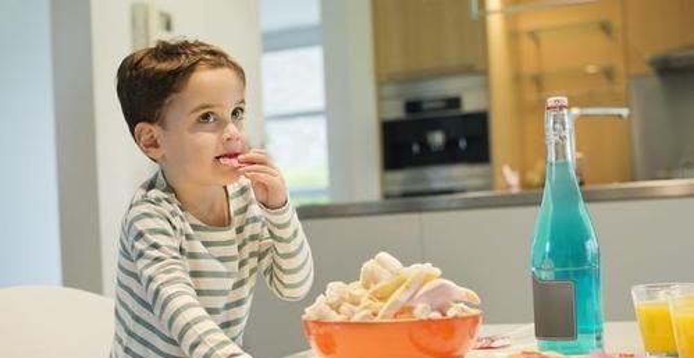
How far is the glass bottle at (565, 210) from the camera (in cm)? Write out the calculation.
Endpoints: (558, 95), (570, 355)
Real size ≈ 27.1 cm
Size in the image = √((570 - 558)² + (355 - 95)²) = 260 px
Focal length ≈ 860 px
Distance = focal length × real size / size in the image = 860 × 27.1 / 260 = 89.6 cm
